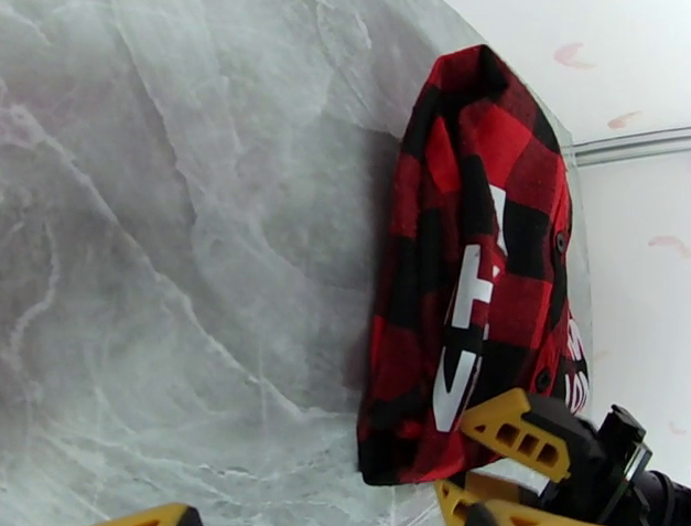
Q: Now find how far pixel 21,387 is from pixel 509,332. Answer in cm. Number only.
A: 21.9
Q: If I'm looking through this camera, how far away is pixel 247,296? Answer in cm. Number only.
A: 16.3
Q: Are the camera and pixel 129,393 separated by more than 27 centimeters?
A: nope
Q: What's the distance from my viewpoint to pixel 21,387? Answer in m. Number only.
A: 0.098
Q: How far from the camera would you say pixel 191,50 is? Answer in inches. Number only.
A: 6.0
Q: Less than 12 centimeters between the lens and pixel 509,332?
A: nope
